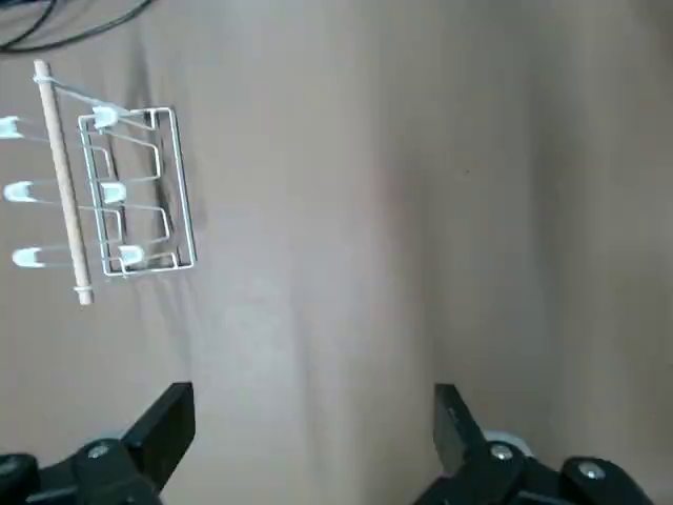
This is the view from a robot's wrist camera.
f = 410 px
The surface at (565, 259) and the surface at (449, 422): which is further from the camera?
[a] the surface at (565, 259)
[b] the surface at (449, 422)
[a]
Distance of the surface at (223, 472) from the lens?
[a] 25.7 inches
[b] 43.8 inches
[a]
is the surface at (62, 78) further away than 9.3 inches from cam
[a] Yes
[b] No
[a]
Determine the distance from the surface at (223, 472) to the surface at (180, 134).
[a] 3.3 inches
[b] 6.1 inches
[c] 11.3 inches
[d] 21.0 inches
[d]
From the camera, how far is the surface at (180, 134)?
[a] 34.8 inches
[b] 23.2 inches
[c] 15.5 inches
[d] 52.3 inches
[b]
